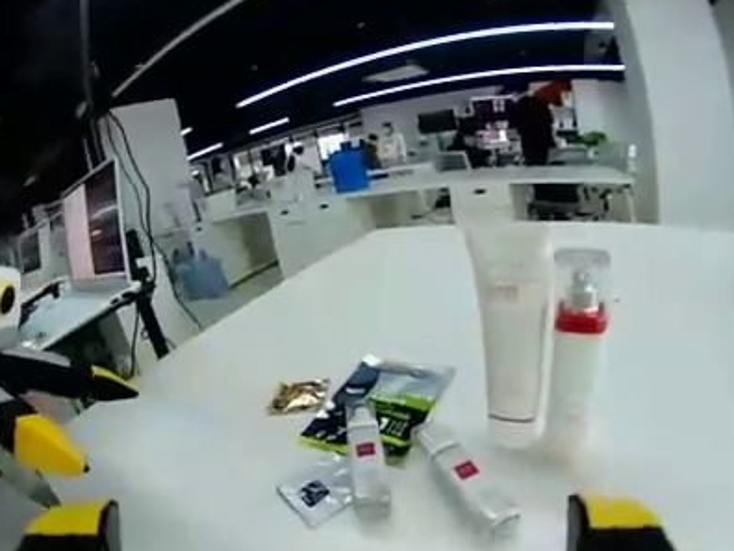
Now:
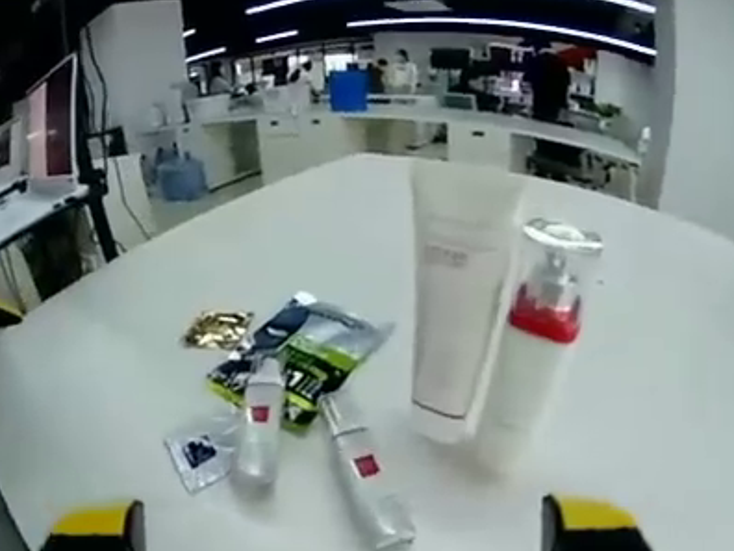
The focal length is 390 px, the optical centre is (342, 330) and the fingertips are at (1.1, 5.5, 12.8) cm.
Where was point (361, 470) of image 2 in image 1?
[461, 475]
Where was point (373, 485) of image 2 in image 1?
[474, 483]
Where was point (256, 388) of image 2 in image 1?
[356, 431]
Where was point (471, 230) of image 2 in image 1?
[516, 269]
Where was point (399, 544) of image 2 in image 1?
[508, 521]
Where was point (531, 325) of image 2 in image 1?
[571, 326]
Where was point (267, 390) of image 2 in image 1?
[366, 431]
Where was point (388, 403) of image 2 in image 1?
[467, 426]
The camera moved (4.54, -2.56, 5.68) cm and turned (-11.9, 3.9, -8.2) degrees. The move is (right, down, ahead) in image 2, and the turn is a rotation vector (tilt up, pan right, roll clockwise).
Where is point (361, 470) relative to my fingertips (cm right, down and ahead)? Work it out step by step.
In image 1: (461, 475)
Lens distortion: too large to triangulate
Estimated depth ~ 21.7 cm
Right of the camera ~ 1.1 cm
Down from the camera ~ 8.2 cm
From the fingertips = (right, down, depth) - fingertips = (1.1, 8.2, 21.7) - (1.1, 5.5, 12.8) = (0.0, 2.7, 8.9) cm
Between the fingers? no
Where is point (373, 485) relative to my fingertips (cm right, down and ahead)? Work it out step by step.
In image 1: (474, 483)
Lens distortion: too large to triangulate
Estimated depth ~ 20.8 cm
Right of the camera ~ 1.7 cm
Down from the camera ~ 8.8 cm
From the fingertips = (right, down, depth) - fingertips = (1.7, 8.8, 20.8) - (1.1, 5.5, 12.8) = (0.6, 3.3, 8.0) cm
Between the fingers? no
